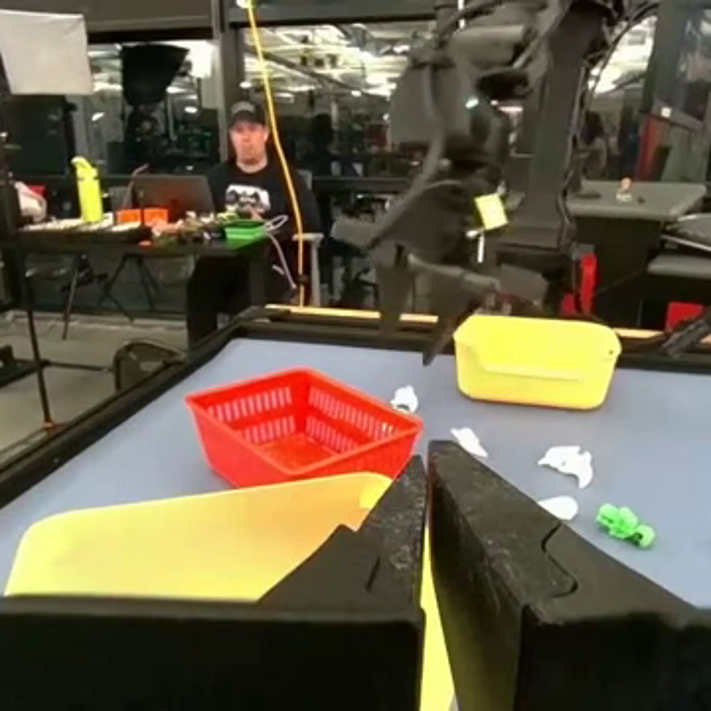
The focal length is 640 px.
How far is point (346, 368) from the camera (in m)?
0.710
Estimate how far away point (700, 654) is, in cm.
3.4
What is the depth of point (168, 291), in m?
3.736
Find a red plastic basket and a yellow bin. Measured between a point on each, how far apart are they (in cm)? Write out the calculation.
Red plastic basket: at (289, 425), depth: about 53.9 cm
Yellow bin: at (526, 376), depth: about 59.9 cm
Offset in the image plane: about 22.0 cm
Depth offset = 59.9 - 53.9 = 6.0 cm
Total distance = sqrt(offset in the image plane^2 + depth offset^2) = sqrt(22.0^2 + 6.0^2) = 22.8 cm
